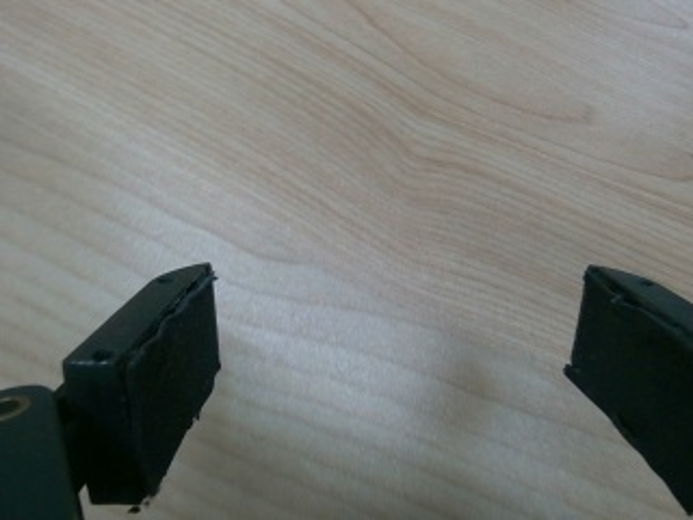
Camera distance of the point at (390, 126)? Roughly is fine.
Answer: 6 inches
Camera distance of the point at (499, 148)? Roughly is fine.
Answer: 6 inches
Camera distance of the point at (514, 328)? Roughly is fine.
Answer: 5 inches
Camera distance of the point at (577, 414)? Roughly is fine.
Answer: 5 inches
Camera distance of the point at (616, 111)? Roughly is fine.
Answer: 6 inches
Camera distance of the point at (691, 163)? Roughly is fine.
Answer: 6 inches
